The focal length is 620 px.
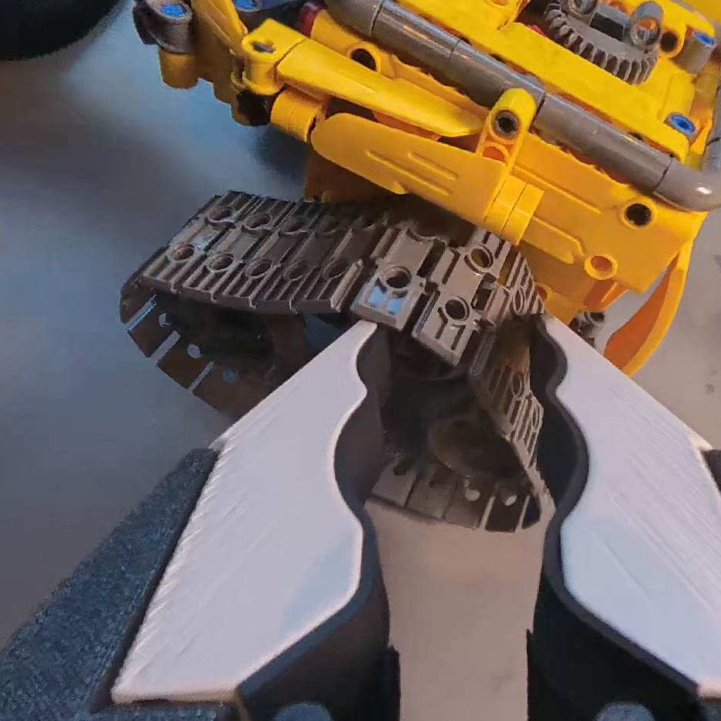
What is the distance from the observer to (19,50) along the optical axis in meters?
0.35

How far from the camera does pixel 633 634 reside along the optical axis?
0.203ft

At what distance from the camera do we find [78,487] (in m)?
0.21

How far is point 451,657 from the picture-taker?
177mm

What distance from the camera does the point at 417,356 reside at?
140 millimetres

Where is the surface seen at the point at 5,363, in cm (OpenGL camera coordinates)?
(-11.8, -0.2, -24.4)

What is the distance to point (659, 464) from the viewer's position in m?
0.08

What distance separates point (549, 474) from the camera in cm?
10.6

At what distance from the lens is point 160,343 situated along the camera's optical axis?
0.18 m

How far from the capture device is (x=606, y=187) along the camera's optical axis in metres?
0.12
